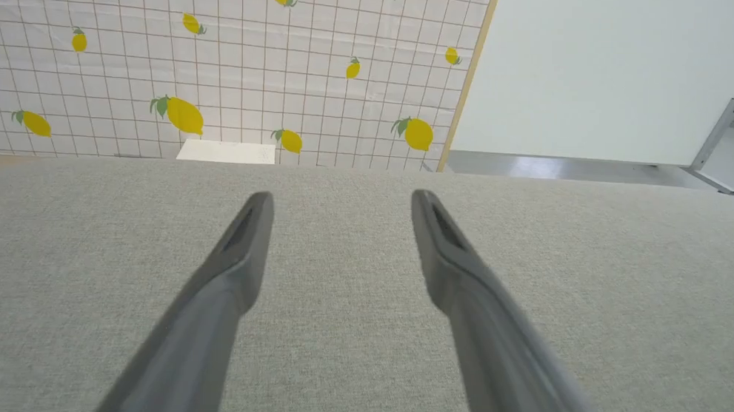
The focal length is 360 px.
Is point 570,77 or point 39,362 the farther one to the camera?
point 570,77

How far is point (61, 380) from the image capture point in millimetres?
180

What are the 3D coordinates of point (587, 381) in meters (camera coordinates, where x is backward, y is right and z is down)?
(-0.246, 0.137, 0.110)

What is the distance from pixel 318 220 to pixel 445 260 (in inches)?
9.41

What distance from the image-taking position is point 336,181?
40.3 centimetres

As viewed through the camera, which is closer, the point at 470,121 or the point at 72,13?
the point at 72,13

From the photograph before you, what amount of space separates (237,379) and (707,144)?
73.11 inches

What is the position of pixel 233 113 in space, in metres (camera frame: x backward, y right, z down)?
(-0.841, -0.324, -0.226)

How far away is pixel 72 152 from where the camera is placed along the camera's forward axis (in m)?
0.809

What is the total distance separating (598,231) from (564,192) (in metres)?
0.089

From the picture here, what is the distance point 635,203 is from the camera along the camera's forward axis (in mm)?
490

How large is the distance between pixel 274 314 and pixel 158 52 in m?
0.747

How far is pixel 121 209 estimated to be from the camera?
30.1 cm

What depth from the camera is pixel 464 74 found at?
90.6 centimetres

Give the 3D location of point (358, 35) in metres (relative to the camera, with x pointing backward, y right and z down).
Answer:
(-0.797, -0.020, -0.388)

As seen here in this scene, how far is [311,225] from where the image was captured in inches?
12.75

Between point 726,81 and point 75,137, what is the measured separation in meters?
2.049

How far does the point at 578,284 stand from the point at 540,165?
3.798ft

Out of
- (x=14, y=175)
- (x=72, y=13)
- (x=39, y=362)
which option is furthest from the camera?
(x=72, y=13)

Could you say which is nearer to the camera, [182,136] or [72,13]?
[72,13]

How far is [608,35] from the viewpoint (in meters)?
1.119

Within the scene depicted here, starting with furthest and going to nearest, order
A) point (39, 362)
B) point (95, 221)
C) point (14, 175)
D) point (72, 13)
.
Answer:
1. point (72, 13)
2. point (14, 175)
3. point (95, 221)
4. point (39, 362)

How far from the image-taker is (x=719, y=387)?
0.263 metres
